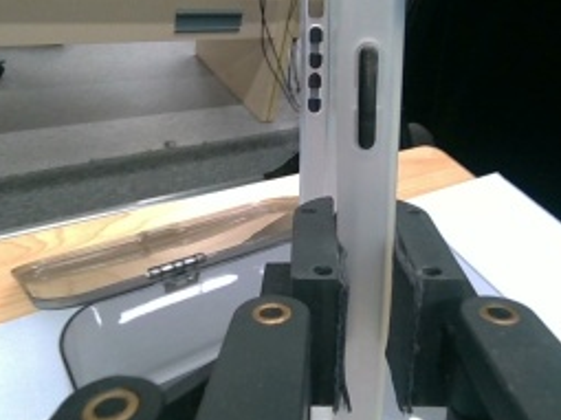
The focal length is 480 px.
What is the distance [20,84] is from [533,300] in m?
1.687

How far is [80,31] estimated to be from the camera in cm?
124.2

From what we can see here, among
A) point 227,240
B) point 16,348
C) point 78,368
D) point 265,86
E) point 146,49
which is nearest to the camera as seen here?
point 78,368

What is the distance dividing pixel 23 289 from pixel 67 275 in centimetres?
3.0

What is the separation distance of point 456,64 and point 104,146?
1127 millimetres

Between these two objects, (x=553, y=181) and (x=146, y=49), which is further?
(x=146, y=49)

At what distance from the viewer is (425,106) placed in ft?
5.166

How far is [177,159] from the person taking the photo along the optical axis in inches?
59.45

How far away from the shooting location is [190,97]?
69.61 inches

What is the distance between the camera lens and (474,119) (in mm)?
1473

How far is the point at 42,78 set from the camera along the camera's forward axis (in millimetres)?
1673

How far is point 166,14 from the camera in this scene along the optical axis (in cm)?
131.4

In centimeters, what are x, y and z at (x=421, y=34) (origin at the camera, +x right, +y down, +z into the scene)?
(40.8, -50.8, 135.2)

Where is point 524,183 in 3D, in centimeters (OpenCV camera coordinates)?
(71.6, -7.7, 135.3)

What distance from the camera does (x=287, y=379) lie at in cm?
5.9

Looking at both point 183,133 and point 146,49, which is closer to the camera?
point 183,133

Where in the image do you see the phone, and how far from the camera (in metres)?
(359,113), 0.078 metres
